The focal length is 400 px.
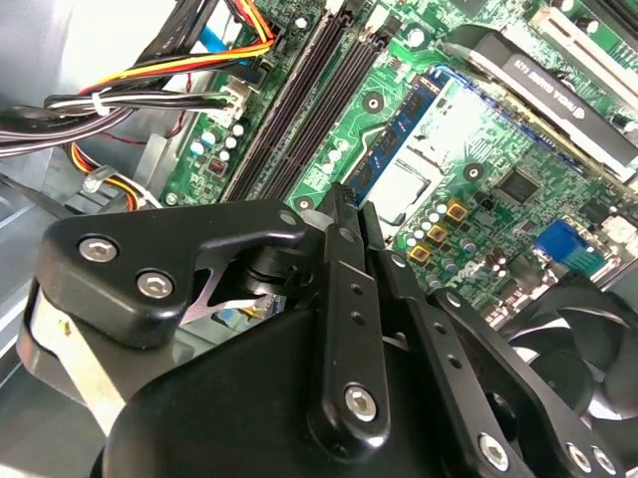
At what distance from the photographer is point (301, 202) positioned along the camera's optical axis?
25.4 centimetres

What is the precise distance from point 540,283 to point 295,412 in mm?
226

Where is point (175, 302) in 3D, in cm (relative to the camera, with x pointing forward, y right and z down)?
(7.3, -2.6, 1.2)

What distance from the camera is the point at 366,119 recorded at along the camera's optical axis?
0.742ft

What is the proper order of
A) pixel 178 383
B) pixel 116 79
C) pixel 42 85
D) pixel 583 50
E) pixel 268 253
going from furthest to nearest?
pixel 42 85 > pixel 583 50 > pixel 116 79 > pixel 268 253 > pixel 178 383

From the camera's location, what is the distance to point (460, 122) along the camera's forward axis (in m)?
0.23

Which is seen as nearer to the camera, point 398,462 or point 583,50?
point 398,462

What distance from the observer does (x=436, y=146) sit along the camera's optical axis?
0.23 meters

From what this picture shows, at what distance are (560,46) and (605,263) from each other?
0.421ft

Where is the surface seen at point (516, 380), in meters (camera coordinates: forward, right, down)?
(0.098, 0.050, 0.036)

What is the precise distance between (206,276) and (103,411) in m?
0.04

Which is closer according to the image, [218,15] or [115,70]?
[218,15]

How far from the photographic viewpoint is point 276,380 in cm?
7.1

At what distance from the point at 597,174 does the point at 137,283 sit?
191 millimetres

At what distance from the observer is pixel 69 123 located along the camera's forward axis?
6.95 inches

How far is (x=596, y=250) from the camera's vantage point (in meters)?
0.23

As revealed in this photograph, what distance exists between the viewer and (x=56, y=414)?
0.23m

